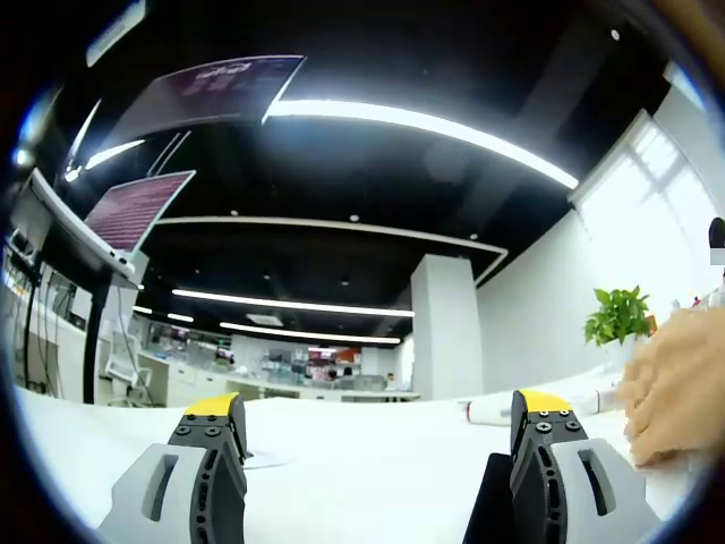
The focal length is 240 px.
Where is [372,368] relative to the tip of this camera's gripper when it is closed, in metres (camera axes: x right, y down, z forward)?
(-0.022, 1.822, 5.016)

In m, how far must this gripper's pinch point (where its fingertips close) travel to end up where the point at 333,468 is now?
0.13

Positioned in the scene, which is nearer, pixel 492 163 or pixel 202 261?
pixel 492 163

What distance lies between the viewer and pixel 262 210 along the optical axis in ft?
8.30

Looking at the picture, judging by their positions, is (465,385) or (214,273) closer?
(465,385)

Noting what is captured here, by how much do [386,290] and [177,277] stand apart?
4.09 metres

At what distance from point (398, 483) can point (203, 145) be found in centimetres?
275.6

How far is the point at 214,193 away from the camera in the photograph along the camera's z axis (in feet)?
7.25

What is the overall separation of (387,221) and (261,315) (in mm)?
3577

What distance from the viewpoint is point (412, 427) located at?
0.38 m

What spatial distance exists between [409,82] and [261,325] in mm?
5337

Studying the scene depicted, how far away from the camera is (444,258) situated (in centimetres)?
310.2

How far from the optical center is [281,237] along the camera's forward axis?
113.99 inches

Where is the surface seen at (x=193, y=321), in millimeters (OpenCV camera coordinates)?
(-4682, 947, 4915)

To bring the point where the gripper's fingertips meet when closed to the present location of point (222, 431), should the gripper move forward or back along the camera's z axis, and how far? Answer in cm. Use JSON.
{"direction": "back", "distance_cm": 6.0}

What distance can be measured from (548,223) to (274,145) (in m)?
3.37

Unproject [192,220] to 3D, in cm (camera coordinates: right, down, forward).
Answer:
(-235.6, -83.7, 238.8)

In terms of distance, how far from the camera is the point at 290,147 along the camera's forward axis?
6.176 feet

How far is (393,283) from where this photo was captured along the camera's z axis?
3.88 m

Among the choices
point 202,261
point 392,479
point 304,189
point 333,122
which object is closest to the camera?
point 392,479

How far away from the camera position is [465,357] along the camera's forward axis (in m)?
2.56

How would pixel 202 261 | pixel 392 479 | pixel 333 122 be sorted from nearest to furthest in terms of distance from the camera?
1. pixel 392 479
2. pixel 333 122
3. pixel 202 261

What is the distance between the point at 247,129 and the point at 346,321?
407.0cm

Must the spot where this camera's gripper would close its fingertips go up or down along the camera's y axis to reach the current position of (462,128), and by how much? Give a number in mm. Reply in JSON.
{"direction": "up", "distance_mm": 1228}

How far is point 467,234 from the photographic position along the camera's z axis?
112.49 inches

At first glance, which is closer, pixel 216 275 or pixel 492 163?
pixel 492 163

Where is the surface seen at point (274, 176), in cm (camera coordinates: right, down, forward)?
(-101.1, -111.4, 214.1)
